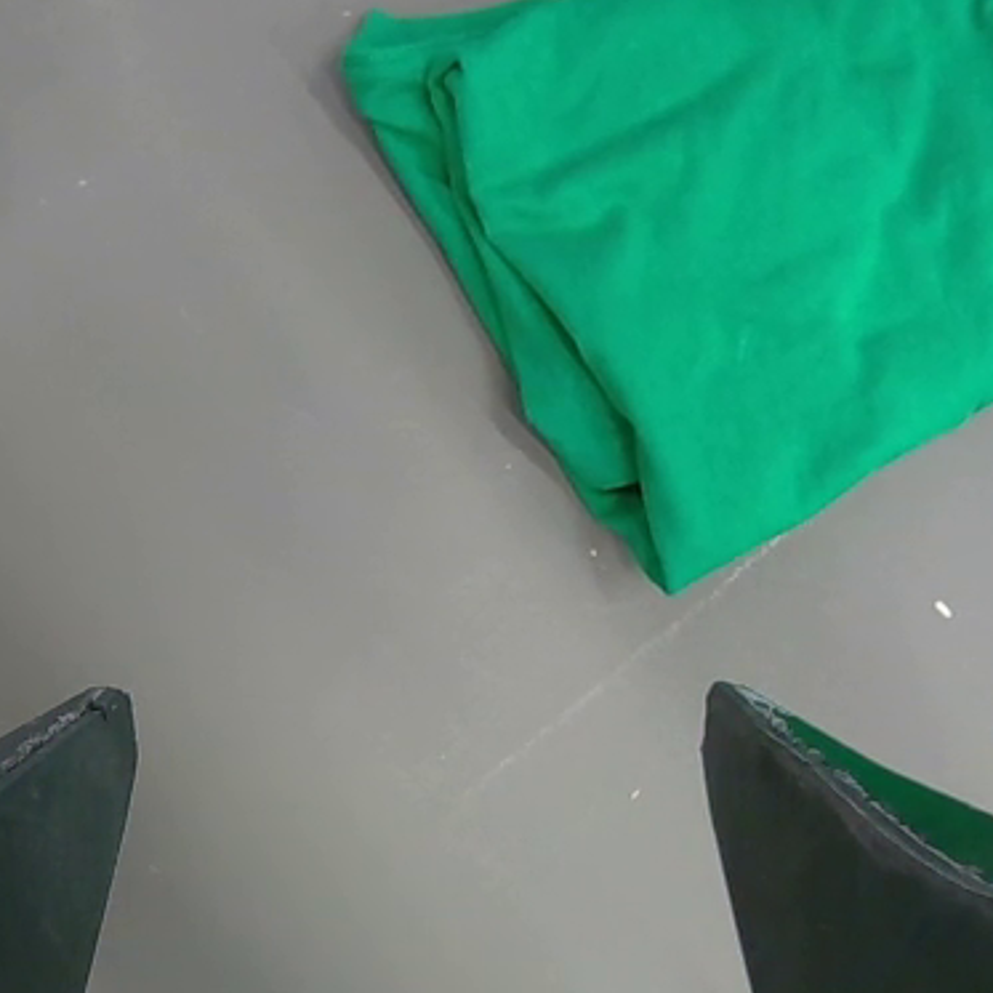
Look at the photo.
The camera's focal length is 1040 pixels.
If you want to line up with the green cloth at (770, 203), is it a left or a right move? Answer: right
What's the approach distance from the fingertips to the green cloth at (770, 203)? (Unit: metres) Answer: 0.255 metres
